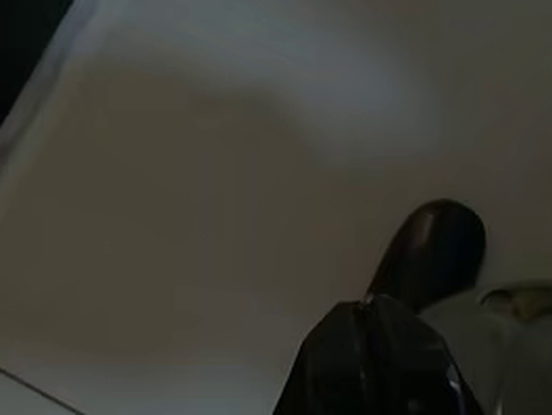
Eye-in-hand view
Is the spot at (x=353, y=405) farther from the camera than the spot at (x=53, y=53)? no
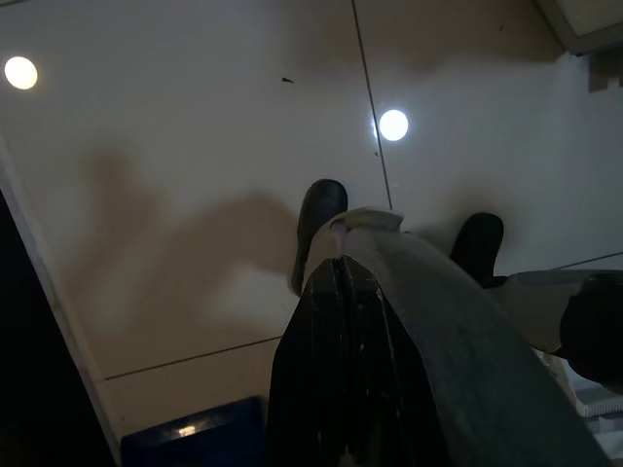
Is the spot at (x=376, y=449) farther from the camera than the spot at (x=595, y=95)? no
